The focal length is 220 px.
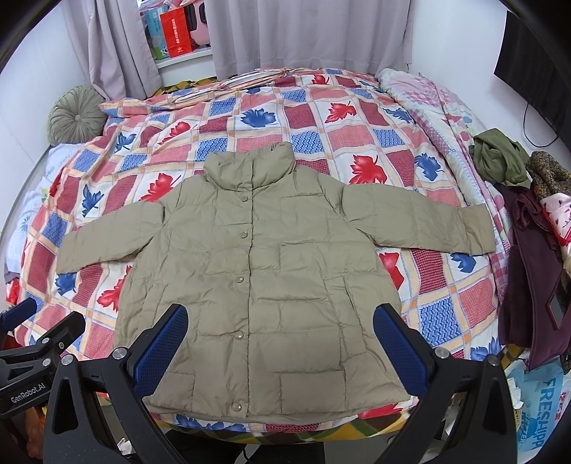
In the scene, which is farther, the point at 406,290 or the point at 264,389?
the point at 406,290

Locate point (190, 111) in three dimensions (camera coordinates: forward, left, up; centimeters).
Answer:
(71.4, 35.6, 53.2)

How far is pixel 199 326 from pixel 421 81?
1312 millimetres

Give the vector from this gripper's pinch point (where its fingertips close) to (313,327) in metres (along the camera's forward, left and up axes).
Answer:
(0.219, -0.057, -0.104)

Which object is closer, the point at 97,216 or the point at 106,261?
the point at 106,261

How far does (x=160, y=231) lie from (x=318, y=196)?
381 millimetres

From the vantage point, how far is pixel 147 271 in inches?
16.50

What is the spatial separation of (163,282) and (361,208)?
452 millimetres

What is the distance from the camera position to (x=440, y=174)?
538mm

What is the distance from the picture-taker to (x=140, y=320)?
36.3 cm

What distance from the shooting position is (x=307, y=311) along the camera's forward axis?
1.200 feet

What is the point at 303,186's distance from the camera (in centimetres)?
50.8

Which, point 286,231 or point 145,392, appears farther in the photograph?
point 286,231

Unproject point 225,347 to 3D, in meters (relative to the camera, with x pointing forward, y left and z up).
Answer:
(0.332, 0.089, -0.173)

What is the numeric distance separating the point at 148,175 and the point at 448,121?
111.4 centimetres

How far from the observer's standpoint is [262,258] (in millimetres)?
430

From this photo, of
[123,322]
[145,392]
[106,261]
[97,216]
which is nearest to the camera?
[145,392]

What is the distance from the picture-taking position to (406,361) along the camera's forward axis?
72 millimetres

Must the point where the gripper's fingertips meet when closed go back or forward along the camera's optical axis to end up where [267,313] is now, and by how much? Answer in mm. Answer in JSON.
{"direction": "forward", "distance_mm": 239}

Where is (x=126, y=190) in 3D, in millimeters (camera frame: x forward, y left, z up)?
(562, 484, 170)

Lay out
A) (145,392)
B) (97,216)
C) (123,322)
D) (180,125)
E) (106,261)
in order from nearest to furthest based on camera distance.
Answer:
(145,392) → (123,322) → (106,261) → (97,216) → (180,125)

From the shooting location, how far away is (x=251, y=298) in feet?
1.262

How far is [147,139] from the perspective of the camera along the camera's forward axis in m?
0.651

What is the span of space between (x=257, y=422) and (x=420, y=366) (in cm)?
32.4

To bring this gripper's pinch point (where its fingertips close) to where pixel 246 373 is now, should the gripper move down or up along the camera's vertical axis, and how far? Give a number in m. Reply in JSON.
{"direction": "down", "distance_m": 0.167}

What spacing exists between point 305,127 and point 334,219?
38.2cm

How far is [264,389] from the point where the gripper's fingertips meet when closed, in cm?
24.4
